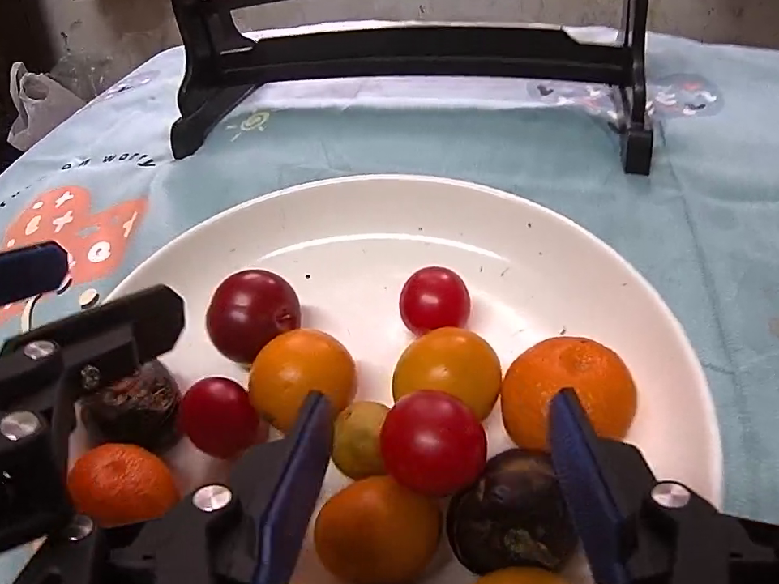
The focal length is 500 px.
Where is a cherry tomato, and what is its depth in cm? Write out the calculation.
Pixel: (435, 299)
Opposite edges: (399, 306), (469, 292)
Span in pixels = sqrt((469 - 399)**2 + (306 - 292)**2) = 71 px
Physical span ~ 2.8 cm
Distance from the camera = focal length * physical span / span in pixels = 500 * 2.8 / 71 = 19.7 cm
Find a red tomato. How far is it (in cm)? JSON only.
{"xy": [433, 443], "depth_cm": 12.3}
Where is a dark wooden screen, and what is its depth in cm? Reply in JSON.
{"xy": [407, 62], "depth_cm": 34.6}
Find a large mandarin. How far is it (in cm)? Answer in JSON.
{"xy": [604, 381], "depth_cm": 14.6}
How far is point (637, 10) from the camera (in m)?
0.270
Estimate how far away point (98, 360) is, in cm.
8.8
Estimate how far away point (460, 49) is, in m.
0.335
